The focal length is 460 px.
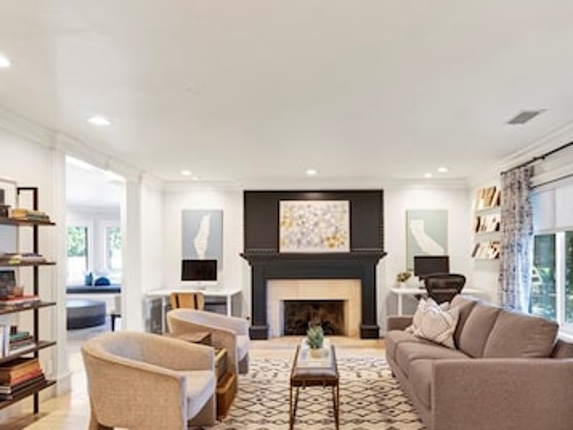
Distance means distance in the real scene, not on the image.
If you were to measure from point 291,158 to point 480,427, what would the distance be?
3.81 m

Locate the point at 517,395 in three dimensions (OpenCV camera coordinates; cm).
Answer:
(150, 117, 276)

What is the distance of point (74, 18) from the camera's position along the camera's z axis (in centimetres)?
251

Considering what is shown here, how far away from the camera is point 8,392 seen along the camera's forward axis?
3.55m

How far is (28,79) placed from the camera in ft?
11.0

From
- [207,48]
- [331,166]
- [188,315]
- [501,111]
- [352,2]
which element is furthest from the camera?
[331,166]

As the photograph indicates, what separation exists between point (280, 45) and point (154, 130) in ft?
7.62

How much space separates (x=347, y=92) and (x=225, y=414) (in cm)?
277

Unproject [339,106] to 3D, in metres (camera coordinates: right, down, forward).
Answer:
(0.45, -0.87, 3.79)

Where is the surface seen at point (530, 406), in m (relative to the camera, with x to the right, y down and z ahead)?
(1.59, 1.25, 2.75)

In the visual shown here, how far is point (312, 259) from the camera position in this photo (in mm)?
7258

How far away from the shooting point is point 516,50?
2.71m

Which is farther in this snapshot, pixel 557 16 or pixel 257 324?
pixel 257 324

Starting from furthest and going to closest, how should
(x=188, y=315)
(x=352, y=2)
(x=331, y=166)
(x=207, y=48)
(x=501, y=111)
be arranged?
(x=331, y=166)
(x=188, y=315)
(x=501, y=111)
(x=207, y=48)
(x=352, y=2)

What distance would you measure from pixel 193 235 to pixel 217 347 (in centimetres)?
359

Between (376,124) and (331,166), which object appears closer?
(376,124)

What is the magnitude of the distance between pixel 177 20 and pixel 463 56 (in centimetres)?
166

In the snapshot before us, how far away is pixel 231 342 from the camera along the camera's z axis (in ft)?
14.1

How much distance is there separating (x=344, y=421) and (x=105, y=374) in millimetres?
1876

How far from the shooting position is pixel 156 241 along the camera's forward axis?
746cm

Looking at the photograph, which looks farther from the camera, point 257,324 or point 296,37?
point 257,324

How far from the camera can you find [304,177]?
23.6 ft

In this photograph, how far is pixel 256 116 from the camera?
13.4 feet
